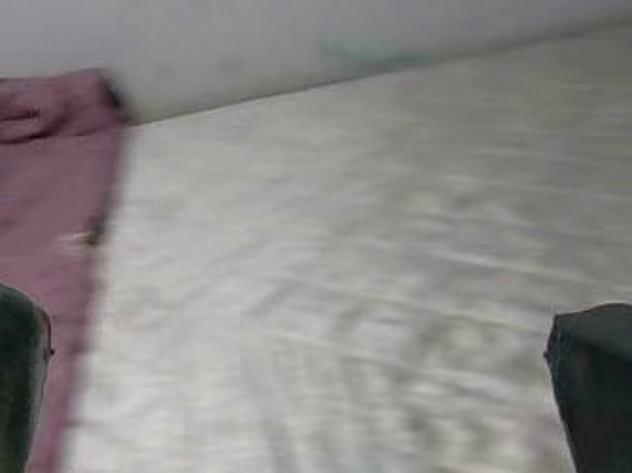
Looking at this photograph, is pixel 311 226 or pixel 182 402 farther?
pixel 311 226

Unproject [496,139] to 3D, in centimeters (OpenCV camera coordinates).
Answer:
(24.4, -13.1, 108.5)

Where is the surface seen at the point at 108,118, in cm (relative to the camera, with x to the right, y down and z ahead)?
(-33.8, -19.2, 124.0)

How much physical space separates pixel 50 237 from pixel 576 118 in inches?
28.62

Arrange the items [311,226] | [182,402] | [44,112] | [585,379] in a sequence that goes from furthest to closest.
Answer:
[44,112]
[311,226]
[182,402]
[585,379]

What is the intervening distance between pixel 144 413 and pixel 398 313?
0.259m

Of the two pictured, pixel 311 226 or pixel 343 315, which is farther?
pixel 311 226

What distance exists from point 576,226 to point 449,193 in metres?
0.159

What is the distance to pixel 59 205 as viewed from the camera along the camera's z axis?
3.304 ft

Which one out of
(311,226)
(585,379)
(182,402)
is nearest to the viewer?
(585,379)

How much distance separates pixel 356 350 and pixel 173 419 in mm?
178

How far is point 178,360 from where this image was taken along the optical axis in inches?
28.65

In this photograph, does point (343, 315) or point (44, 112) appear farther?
point (44, 112)

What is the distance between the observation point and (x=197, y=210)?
3.303 ft

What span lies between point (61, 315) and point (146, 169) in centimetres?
42.0

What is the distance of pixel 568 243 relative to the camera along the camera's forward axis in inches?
32.38

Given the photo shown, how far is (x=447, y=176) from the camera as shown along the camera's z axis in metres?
0.996

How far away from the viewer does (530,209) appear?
895 mm

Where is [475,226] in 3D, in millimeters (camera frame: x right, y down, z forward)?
(177, -10, 879)

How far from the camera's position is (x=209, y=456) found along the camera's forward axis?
60.6 cm

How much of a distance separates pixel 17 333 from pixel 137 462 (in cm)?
56.3

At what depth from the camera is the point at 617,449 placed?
0.088 metres

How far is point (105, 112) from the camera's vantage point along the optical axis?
1.233 metres
